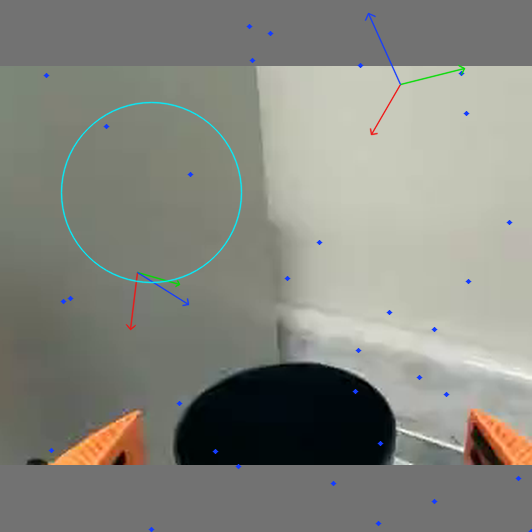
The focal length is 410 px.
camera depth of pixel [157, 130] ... 248 millimeters.
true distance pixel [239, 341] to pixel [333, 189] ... 161 millimeters.
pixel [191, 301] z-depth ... 281 millimeters.
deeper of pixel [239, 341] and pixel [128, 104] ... Pixel [239, 341].
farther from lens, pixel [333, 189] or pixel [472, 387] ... Pixel [333, 189].
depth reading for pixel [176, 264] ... 267 millimeters.
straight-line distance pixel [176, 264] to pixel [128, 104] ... 90 millimeters.
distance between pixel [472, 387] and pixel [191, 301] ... 238 millimeters.
